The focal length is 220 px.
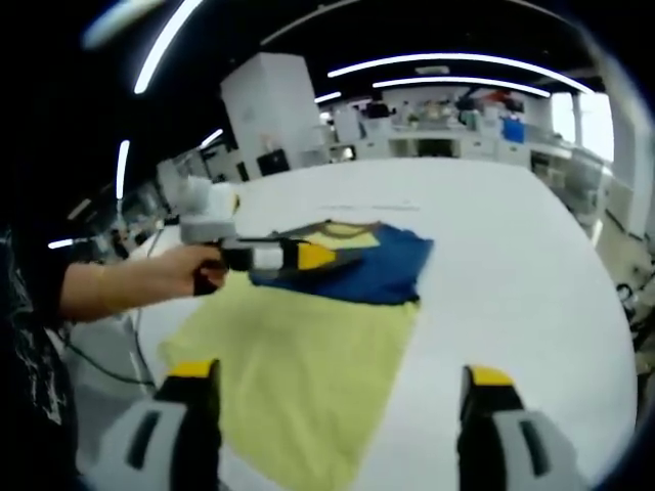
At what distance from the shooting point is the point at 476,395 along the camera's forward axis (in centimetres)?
6.3

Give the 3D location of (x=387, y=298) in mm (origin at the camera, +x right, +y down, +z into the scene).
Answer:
(64, 42, 262)

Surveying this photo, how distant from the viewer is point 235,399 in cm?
18.9

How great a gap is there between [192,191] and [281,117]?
9.339 ft

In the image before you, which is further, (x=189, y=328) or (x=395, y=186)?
(x=395, y=186)

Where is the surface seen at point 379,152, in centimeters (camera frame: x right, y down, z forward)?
(47.3, -124.0, 212.1)

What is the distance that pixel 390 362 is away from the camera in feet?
0.642

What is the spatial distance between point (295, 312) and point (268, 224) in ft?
1.256

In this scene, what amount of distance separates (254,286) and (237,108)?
3233 mm

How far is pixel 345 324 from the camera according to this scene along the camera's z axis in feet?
0.820

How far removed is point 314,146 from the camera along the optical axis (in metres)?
2.457

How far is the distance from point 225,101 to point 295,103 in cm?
110.7

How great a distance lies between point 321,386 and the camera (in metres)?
0.191

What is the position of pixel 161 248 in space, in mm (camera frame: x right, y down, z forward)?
(-876, -84, 810)

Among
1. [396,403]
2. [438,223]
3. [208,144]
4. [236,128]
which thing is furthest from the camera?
[208,144]

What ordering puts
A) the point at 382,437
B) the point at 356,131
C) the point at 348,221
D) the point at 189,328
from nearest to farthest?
1. the point at 382,437
2. the point at 189,328
3. the point at 348,221
4. the point at 356,131

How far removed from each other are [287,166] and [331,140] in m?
0.662

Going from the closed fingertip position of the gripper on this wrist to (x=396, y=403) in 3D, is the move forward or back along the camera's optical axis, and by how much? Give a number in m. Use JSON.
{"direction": "forward", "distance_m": 0.033}

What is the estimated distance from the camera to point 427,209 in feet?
1.465

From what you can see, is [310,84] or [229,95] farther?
[310,84]

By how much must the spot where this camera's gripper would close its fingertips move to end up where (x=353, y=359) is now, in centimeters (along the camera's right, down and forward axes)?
(0.7, 4.4, 8.2)

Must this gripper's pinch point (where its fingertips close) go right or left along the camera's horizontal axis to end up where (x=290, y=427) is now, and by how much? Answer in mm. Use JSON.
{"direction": "left", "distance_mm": 55}

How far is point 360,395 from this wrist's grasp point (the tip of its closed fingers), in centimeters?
8.3

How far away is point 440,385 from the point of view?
0.161 metres

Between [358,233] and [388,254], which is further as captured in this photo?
[358,233]

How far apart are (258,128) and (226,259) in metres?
3.012

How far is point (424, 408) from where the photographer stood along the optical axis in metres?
0.148
